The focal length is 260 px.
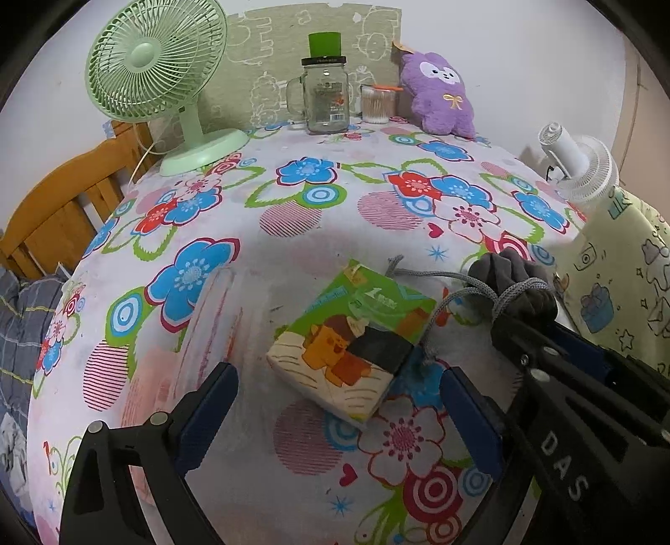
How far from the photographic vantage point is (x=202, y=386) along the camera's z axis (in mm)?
85

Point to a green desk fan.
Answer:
(150, 71)

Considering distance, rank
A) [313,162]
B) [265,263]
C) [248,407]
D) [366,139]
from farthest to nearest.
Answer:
[366,139] > [313,162] > [265,263] > [248,407]

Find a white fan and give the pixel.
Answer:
(578, 167)

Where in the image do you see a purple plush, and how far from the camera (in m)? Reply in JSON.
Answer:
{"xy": [439, 96], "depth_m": 0.339}

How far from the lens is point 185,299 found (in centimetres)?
15.8

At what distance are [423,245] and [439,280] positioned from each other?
3.5cm

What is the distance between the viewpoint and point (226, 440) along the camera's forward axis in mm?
102

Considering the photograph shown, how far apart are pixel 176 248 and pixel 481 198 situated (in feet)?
1.00

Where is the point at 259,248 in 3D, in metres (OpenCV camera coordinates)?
(-0.059, -0.034, 0.187)

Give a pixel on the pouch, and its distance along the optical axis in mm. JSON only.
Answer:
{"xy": [514, 285], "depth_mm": 111}

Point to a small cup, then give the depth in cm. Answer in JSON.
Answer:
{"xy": [376, 104], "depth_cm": 38.7}

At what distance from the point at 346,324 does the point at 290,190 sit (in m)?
0.18

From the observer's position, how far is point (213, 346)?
13.5 cm

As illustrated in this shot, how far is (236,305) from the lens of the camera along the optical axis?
154mm

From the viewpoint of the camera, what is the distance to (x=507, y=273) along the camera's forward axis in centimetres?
12.2

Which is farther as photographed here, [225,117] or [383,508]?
[225,117]

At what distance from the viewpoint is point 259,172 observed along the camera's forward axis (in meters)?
0.28

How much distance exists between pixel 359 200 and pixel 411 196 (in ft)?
0.17

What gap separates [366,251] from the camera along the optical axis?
0.18 meters

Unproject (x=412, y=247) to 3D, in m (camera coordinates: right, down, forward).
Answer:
(0.054, -0.033, 0.181)

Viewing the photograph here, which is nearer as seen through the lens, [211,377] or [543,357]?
[543,357]

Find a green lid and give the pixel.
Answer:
[325,45]
